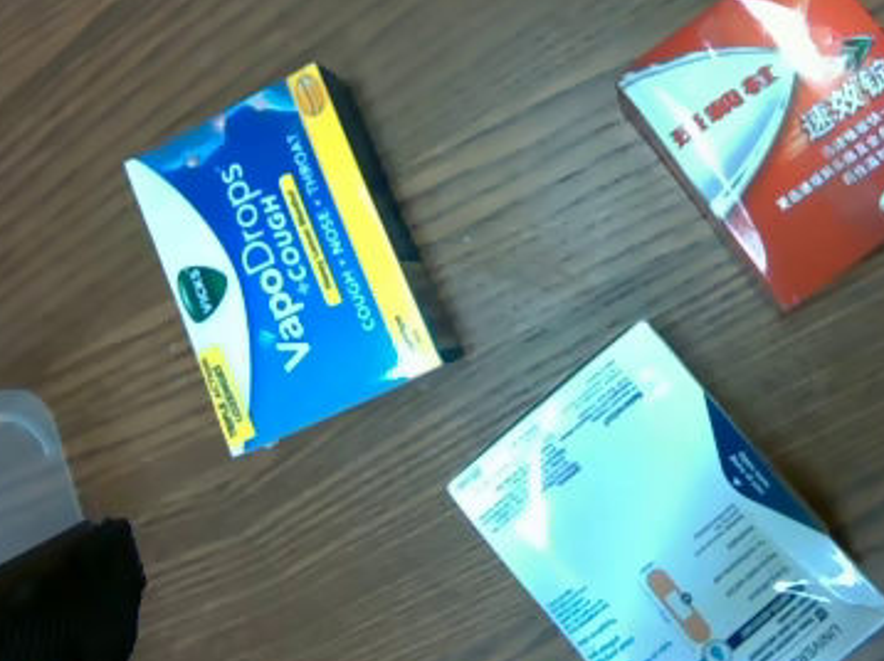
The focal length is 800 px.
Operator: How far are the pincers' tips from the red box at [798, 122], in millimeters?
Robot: The red box at [798, 122] is 182mm away.
